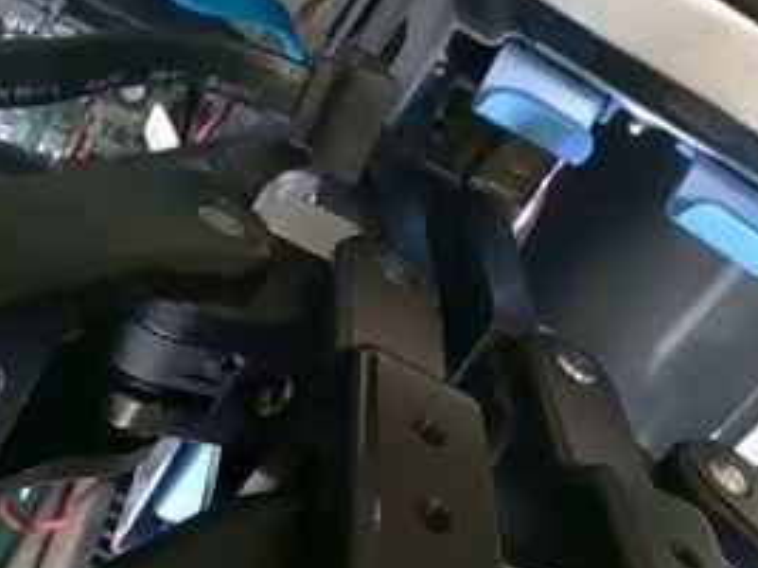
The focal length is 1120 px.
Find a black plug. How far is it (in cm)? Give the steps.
Location: (347, 100)
Edge pixels: (316, 167), (365, 58)
Apparent size = √((365 - 316)² + (167 - 58)²) = 120 px
Physical size ≈ 1.4 cm
Depth = focal length · physical size / apparent size = 1120 · 1.4 / 120 = 13.1 cm
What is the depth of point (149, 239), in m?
0.098
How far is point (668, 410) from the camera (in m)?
0.191
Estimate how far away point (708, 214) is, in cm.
15.1
